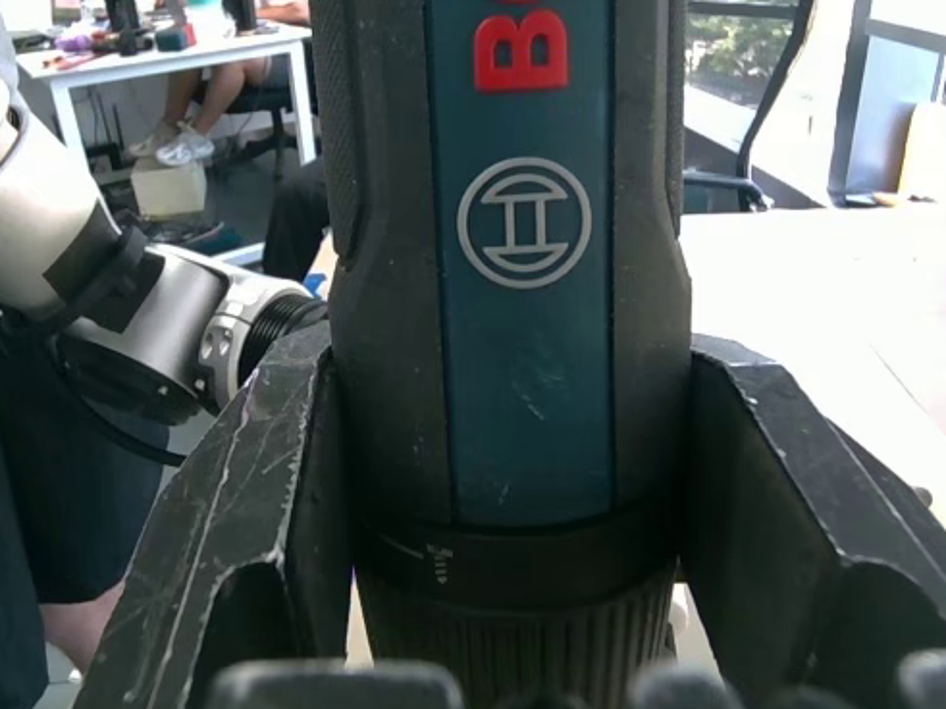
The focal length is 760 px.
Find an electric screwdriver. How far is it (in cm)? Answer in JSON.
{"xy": [499, 189], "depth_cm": 6.6}
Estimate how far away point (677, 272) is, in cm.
7.3
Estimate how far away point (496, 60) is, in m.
0.064
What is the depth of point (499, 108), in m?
0.065
